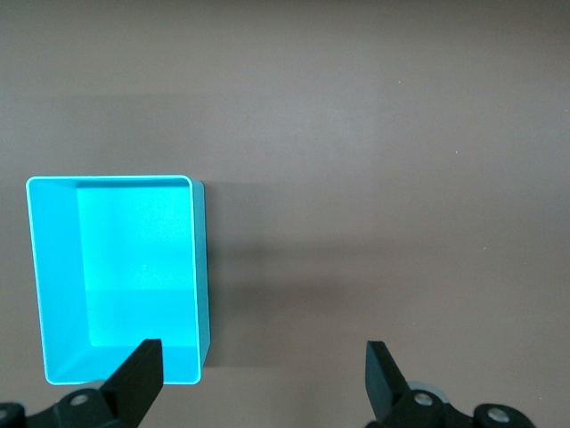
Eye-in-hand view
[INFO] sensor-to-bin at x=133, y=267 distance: 0.613 meters
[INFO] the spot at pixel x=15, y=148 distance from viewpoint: 0.590 meters
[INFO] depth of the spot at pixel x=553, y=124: 0.578 meters
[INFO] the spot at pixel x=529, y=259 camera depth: 0.608 meters
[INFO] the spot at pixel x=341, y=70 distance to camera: 0.571 meters
